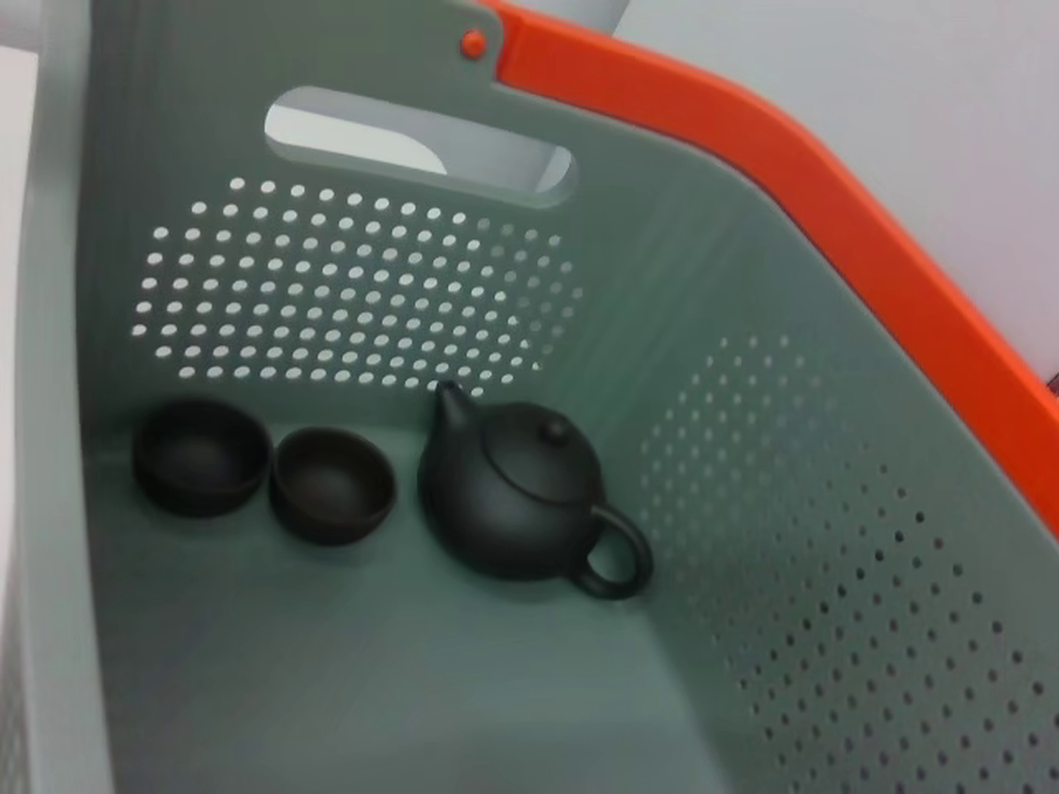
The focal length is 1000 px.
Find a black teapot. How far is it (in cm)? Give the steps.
Pixel: (517, 493)
Edges: (522, 580), (557, 414)
Span in pixels = sqrt((557 - 522)**2 + (580 - 414)**2) = 170 px
Physical span ~ 6.9 cm
Distance from the camera = focal length * physical span / span in pixels = 1000 * 6.9 / 170 = 40.6 cm
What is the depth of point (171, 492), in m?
0.35
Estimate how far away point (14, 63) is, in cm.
51.9
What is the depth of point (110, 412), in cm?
36.4
